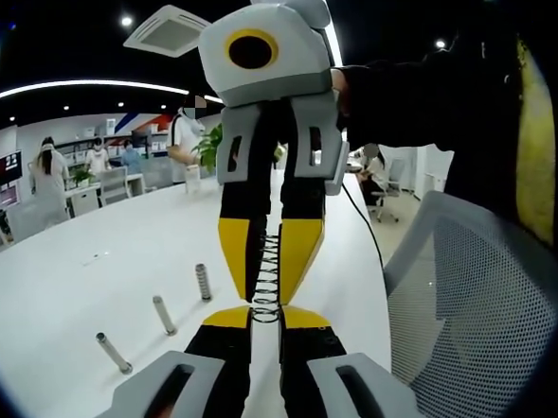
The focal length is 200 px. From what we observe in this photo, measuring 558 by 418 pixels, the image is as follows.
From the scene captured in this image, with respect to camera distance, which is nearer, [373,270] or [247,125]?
[247,125]

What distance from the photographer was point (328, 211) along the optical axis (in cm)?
65.6

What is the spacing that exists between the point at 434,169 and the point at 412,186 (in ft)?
3.82

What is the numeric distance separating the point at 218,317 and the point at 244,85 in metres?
0.13

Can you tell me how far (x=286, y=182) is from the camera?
0.11m

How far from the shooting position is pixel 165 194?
985 millimetres

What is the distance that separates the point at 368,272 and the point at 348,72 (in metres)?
0.30

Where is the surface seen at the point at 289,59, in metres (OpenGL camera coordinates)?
(0.007, 0.083, -0.088)

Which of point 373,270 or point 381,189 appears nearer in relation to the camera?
point 373,270

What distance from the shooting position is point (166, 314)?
17.5 centimetres

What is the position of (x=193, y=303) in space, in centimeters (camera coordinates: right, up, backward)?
(-11.9, -13.2, -24.1)

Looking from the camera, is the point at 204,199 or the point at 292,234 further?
the point at 204,199

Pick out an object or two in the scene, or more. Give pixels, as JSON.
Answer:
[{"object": "spring", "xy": [268, 271]}, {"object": "white table", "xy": [95, 254]}]

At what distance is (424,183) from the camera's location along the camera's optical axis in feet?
10.99

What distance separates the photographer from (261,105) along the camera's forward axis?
12.5 centimetres

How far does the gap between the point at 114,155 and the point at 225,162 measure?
18.433ft

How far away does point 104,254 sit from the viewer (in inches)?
13.17

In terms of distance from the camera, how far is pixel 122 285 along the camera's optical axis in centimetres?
24.9
